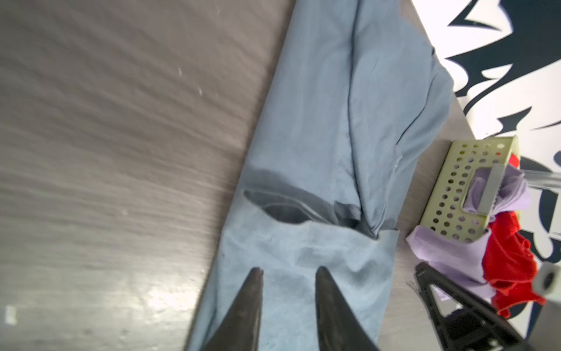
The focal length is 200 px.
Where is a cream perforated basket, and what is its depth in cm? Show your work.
Position in the image: (470, 155)
Edges: (448, 238), (490, 138)
Span in pixels = sqrt((490 - 448)^2 + (238 - 138)^2) = 108 px
Actual span: about 19.1 cm
Depth = focal length * actual span / span in pixels = 200 * 19.1 / 108 = 35.4 cm
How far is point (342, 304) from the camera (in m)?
0.069
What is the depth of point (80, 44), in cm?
9.9
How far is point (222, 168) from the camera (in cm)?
14.6
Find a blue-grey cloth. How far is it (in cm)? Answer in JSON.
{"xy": [355, 112], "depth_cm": 21.4}
